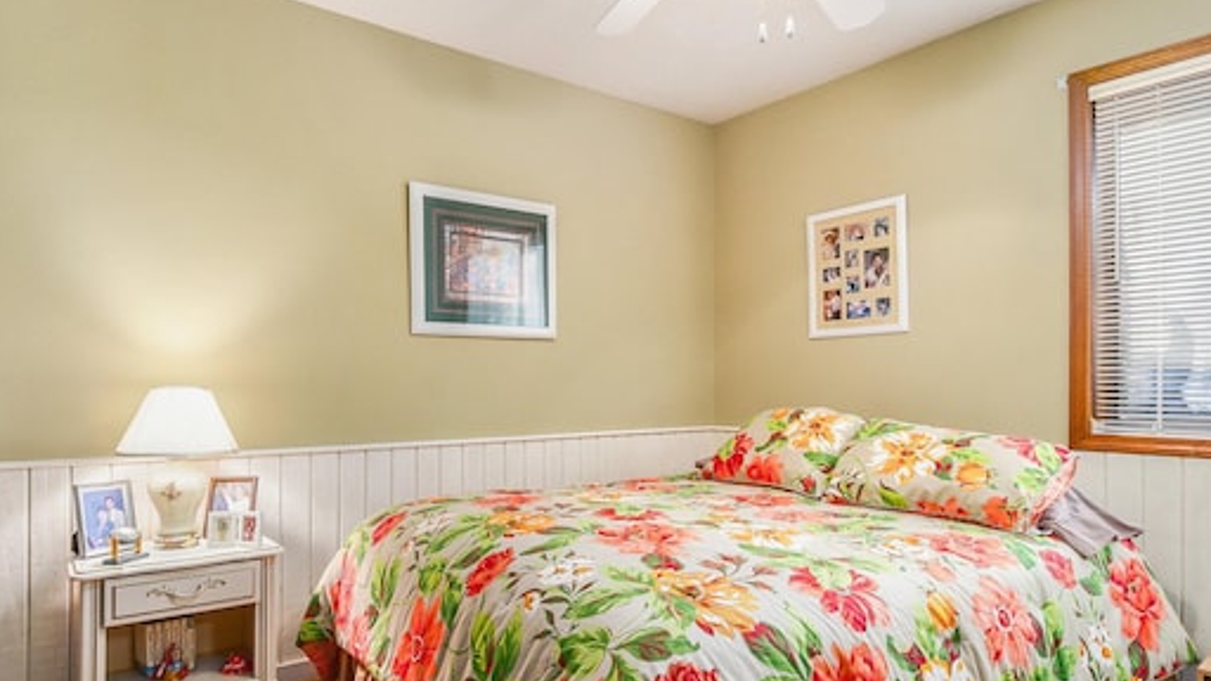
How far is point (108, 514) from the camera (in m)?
2.287
